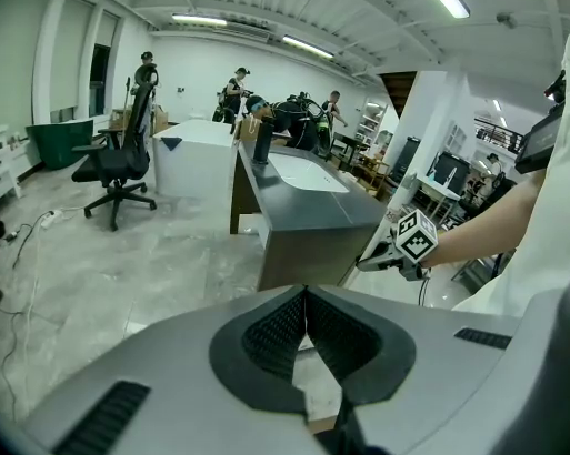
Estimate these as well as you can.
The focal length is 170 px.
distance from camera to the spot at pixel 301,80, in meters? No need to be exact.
3.47 m.

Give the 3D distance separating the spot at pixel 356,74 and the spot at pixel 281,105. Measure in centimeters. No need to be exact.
395 cm.

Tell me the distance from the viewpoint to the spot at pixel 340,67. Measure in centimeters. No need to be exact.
320 cm.

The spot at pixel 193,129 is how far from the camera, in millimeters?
1580 mm.

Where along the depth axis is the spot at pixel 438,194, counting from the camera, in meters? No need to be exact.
1.61 m.

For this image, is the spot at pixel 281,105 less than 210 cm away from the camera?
Yes.

